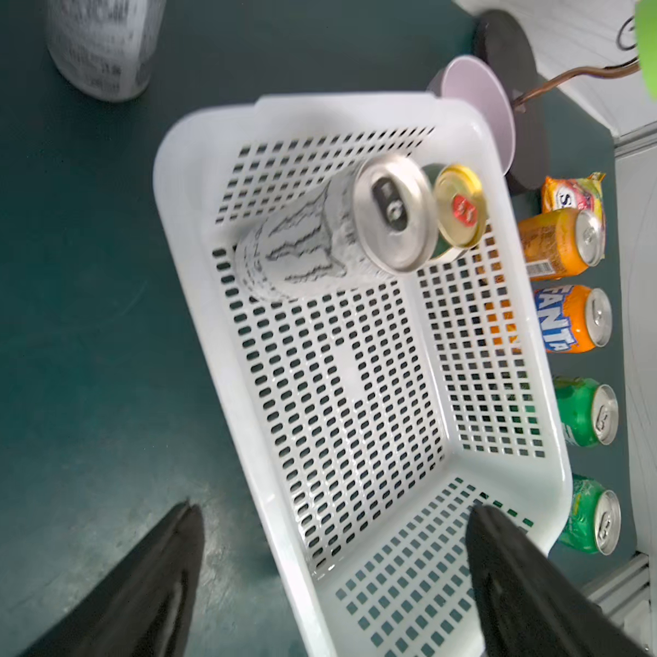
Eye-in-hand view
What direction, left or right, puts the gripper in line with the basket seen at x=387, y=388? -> Right.
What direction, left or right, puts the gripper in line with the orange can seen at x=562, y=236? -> Right.
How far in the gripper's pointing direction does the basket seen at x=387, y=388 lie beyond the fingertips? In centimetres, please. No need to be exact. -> 20 cm.
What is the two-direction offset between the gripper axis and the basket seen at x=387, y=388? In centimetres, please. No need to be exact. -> 4 cm to the right and 11 cm down.
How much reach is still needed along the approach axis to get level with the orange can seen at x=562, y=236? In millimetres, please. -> 314 mm.
